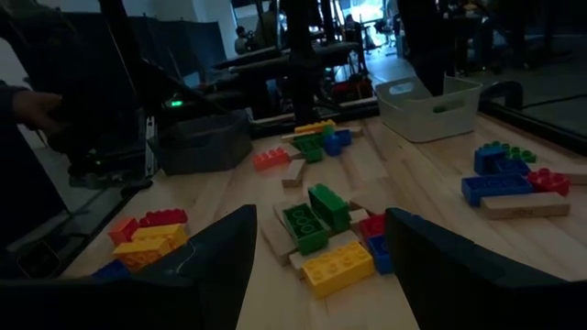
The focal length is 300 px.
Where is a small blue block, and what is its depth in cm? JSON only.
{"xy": [378, 246], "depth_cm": 29.5}
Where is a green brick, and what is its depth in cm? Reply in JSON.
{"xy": [304, 225], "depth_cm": 32.3}
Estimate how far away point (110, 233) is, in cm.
38.3
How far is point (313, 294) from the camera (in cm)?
28.4
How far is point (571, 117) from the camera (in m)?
2.412
